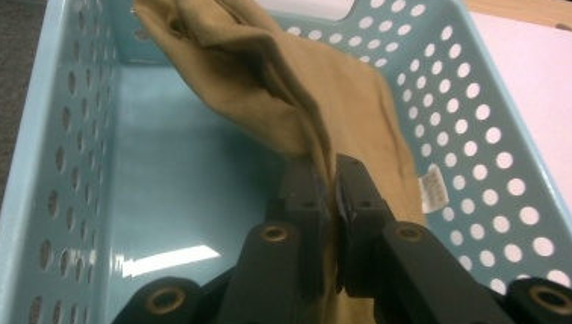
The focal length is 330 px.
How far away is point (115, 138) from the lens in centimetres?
18.3

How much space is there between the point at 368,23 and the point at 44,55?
179 mm

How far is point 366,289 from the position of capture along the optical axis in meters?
0.081

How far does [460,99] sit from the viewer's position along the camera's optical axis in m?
0.196

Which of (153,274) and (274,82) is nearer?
(274,82)

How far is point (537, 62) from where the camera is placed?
366mm

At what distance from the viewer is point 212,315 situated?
0.064m

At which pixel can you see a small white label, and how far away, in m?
[433, 188], 0.214 m

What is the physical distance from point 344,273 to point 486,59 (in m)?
0.165

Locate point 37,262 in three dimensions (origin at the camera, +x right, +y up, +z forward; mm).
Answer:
(-68, -27, 90)

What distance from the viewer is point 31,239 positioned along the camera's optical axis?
8.6 cm

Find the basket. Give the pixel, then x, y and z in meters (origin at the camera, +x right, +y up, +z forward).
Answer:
[53, 146], at (-0.072, 0.005, 0.102)

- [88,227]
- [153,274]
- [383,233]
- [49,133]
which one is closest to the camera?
[383,233]

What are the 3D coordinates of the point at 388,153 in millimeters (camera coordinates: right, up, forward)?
(67, 5, 215)

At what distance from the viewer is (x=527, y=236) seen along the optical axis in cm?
15.9

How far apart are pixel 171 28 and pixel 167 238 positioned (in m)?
0.105

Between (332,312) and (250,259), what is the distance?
0.127 feet

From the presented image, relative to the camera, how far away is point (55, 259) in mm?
101

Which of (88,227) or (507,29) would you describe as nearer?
(88,227)
